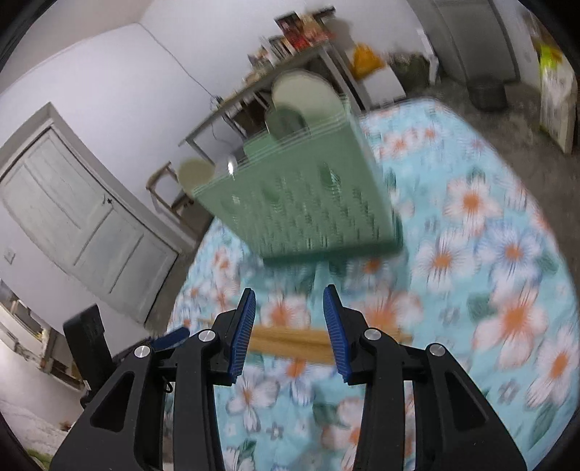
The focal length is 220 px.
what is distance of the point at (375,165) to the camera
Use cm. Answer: Roughly 16.8 centimeters from the viewpoint.
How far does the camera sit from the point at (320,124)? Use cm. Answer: I'd estimate 17.6 centimeters.
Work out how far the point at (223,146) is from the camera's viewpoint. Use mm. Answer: Its depth is about 2150 millimeters.
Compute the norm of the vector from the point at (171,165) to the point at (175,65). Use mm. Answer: 1500 millimeters or so.
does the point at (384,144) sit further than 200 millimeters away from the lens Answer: Yes
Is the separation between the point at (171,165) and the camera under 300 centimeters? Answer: Yes
